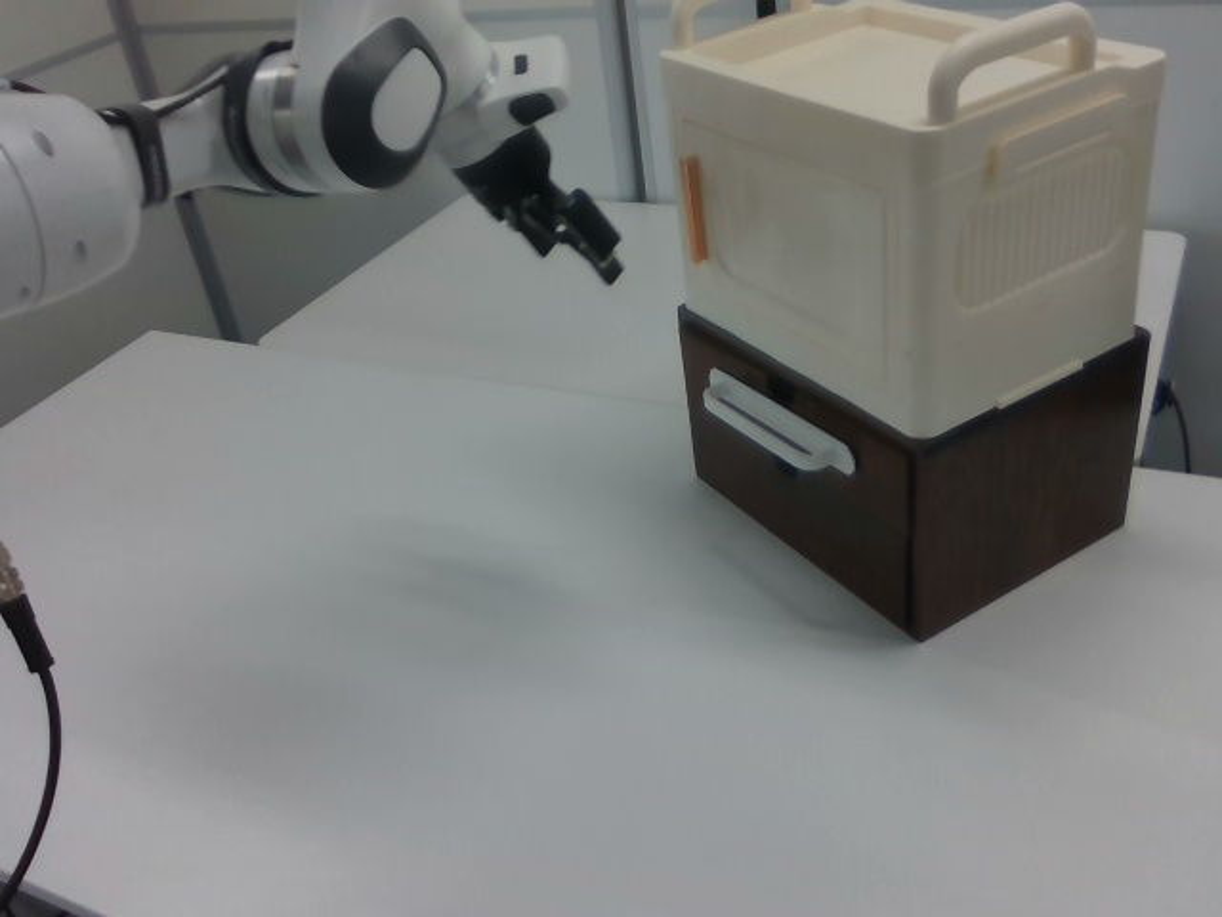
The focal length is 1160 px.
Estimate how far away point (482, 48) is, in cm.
83.6
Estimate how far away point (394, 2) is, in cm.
76.5
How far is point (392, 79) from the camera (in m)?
0.750
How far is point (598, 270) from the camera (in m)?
0.972
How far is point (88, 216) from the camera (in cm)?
59.8
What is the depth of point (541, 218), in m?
0.942
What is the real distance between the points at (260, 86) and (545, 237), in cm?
32.5
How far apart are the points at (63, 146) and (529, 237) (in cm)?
48.9
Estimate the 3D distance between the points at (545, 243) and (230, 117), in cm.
32.7
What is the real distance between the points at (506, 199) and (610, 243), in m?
0.090
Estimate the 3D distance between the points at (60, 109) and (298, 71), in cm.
18.7
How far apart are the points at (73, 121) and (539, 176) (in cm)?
38.3
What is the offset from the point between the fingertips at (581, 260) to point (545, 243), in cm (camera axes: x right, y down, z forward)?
-3.3, -1.9, 2.3
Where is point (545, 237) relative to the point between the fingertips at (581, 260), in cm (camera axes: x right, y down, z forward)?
-3.3, -2.4, 2.0
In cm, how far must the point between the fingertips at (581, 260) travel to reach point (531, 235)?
5.1
